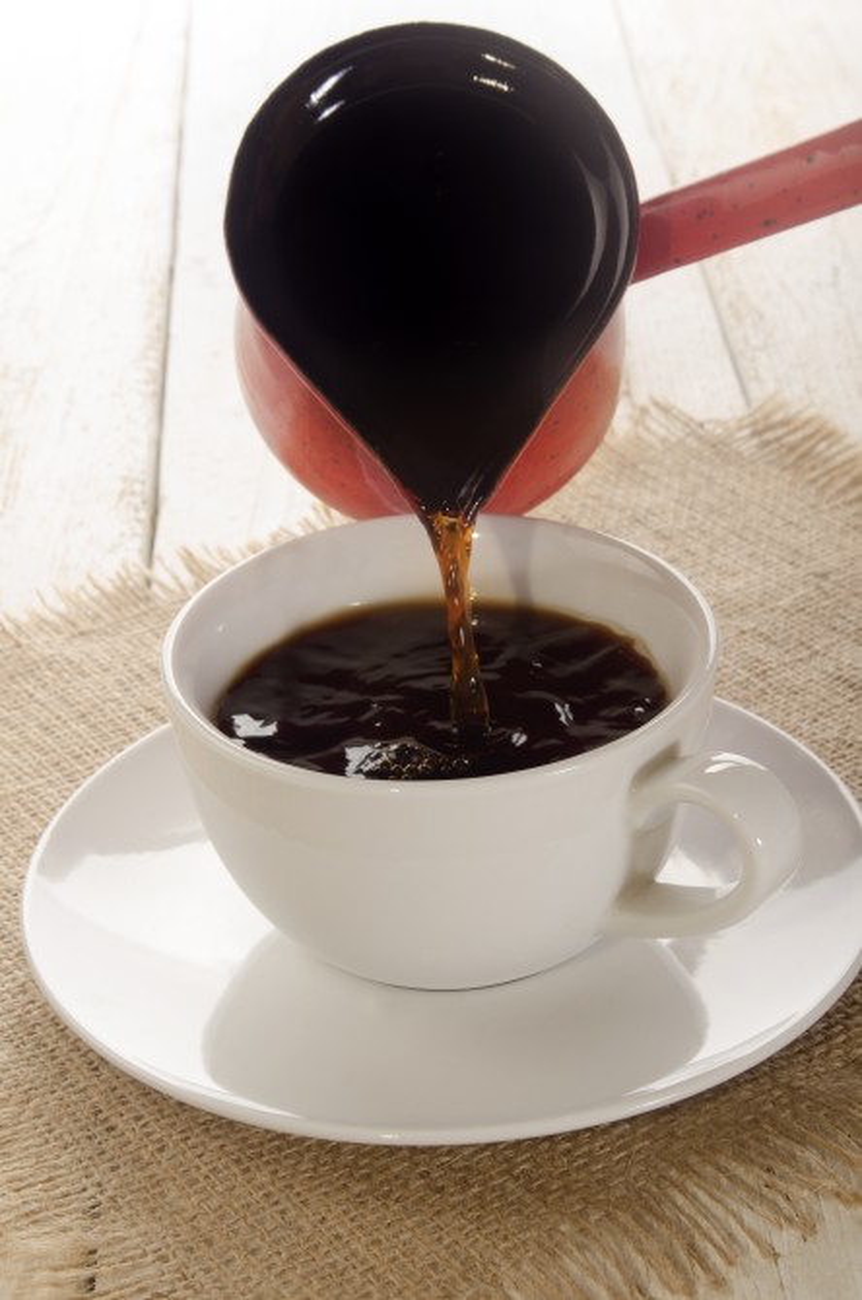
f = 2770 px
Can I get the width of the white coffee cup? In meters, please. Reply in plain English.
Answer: From the image, the width of the white coffee cup is estimated at 0.109m.
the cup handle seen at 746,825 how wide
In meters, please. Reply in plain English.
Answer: A gripper closing on the cup handle seen at 746,825 needs an opening of about 0.030m.
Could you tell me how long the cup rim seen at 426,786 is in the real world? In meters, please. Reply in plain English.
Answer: At full length, the cup rim seen at 426,786 measures close to 0.094m.
